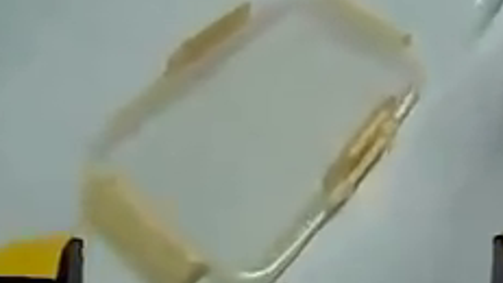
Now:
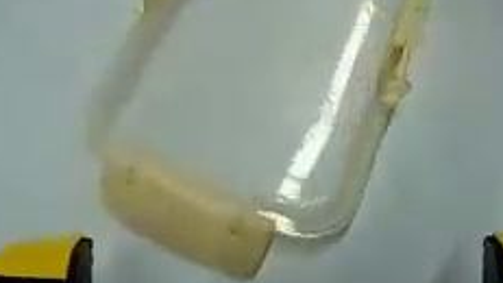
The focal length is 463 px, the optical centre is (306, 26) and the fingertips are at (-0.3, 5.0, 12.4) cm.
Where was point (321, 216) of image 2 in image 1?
[245, 269]
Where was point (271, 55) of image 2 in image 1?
[251, 139]
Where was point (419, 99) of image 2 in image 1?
[359, 206]
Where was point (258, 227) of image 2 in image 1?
[195, 261]
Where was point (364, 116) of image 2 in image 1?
[307, 205]
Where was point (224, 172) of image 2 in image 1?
[183, 213]
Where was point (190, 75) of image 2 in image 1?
[183, 135]
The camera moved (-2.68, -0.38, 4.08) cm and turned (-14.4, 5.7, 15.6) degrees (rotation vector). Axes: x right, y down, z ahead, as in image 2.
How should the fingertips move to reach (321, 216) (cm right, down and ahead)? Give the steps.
Match in image 1: (245, 269)
Lens distortion: noticeable, but triangulation still works here
Corrected for the turn = (245, 269) rotated by (14.4, -5.7, -15.6) degrees = (253, 151)
Disparity in x = 253 - 321 = -68 px
Pixels from centre = 253 - 306 = -53 px
Depth = (focal length · move right - pixels from centre · move ahead) / disparity = (463 · (-2.68) - (-53) · 4.08) / (-68) = (-1240.84 - (-216.24)) / (-68) = -1024.6 / (-68) = 15.1 cm
Right of the camera ≈ 0.5 cm
Down from the camera ≈ 6.5 cm
From the fingertips = (right, down, depth) - fingertips = (0.5, 6.5, 15.1) - (-0.3, 5.0, 12.4) = (0.8, 1.5, 2.7) cm
Between the fingers? no
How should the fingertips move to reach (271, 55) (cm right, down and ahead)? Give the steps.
Match in image 1: (251, 139)
Lens distortion: small
Corrected for the turn = (251, 139) rotated by (14.4, -5.7, -15.6) degrees = (223, 39)
Disparity in x = 223 - 271 = -48 px
Pixels from centre = 223 - 306 = -83 px
Depth = (focal length · move right - pixels from centre · move ahead) / disparity = (463 · (-2.68) - (-83) · 4.08) / (-48) = (-1240.84 - (-338.64)) / (-48) = -902.2 / (-48) = 18.8 cm
Right of the camera = (x - centre x) · depth / focal length = (271 - 306) · 18.8 / 463 = -1.4 cm
Down from the camera = (y - centre y) · depth / focal length = (55 - 26) · 18.8 / 463 = 1.2 cm
From the fingertips = (right, down, depth) - fingertips = (-1.4, 1.2, 18.8) - (-0.3, 5.0, 12.4) = (-1.1, -3.8, 6.4) cm
Between the fingers? no
